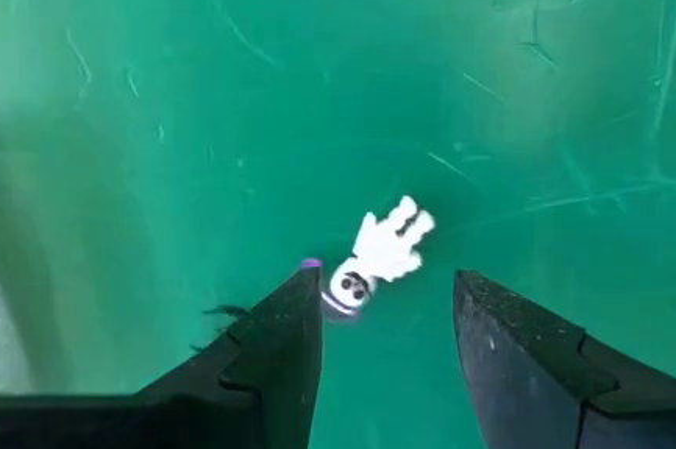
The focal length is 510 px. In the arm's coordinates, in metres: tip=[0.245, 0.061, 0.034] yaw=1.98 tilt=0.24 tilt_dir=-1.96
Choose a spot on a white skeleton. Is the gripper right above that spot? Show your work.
White skeleton: at (386, 258)
Going straight down, the gripper lands at: (399, 248)
Offset right in the image ≈ -0.003 m
Offset up in the image ≈ -0.003 m
Image right, in the arm's axes = (cos(yaw), sin(yaw)) = (cos(1.98), sin(1.98)) = (-0.398, 0.917)
Image up, in the arm's axes = (-sin(yaw), cos(yaw)) = (-0.917, -0.398)
Move = offset right × image right + offset up × image up = -0.003 × (-0.398, 0.917) + (-0.003) × (-0.917, -0.398) = (0.004, -0.002) m
New position = tip + move = (0.245, 0.061) + (0.004, -0.002) = (0.249, 0.059) m
Length of the move = √(0.004² + (-0.002)²) = 0.004 m
Lined up (within 0.02 m)? 0.004 < 0.02, so yes
